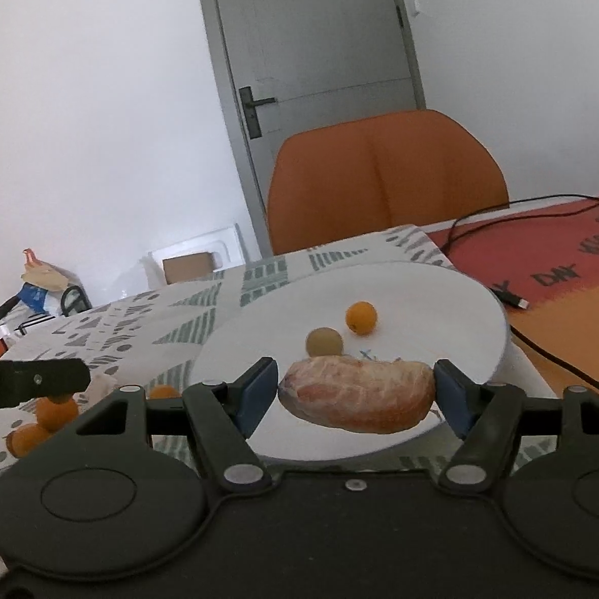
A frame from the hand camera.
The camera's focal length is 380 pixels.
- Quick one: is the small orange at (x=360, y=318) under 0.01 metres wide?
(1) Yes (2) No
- (2) No
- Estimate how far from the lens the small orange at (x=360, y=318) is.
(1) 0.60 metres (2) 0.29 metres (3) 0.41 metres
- (2) 0.29 metres
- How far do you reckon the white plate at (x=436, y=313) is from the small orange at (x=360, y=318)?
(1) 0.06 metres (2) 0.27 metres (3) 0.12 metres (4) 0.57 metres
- (1) 0.06 metres
